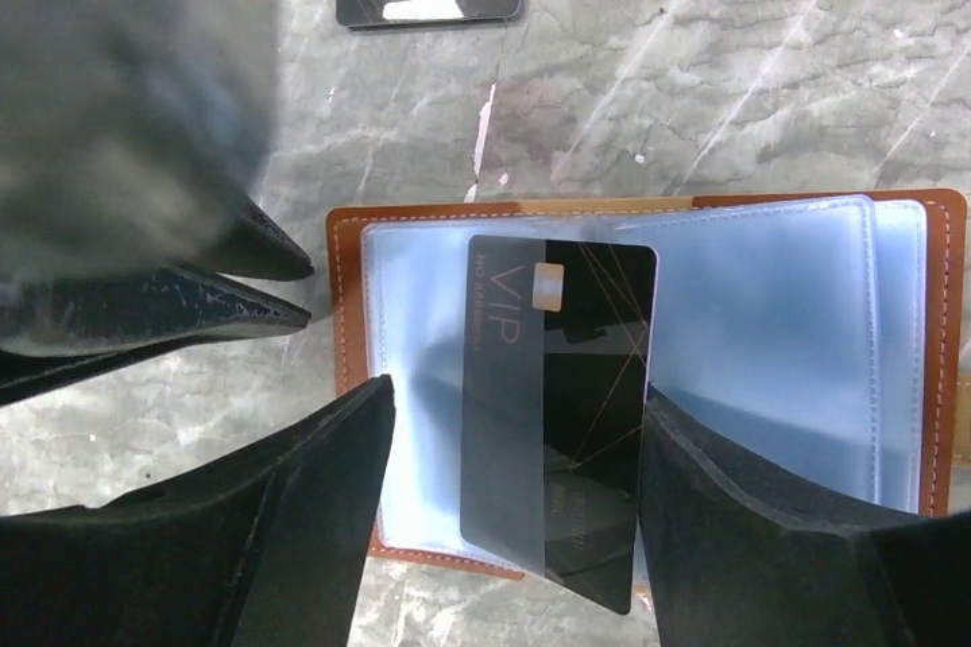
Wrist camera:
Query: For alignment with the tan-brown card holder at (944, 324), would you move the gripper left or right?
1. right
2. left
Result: 1. right
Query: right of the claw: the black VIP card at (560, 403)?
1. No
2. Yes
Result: 2. Yes
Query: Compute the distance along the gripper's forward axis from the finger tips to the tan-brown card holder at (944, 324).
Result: 0.005 metres.
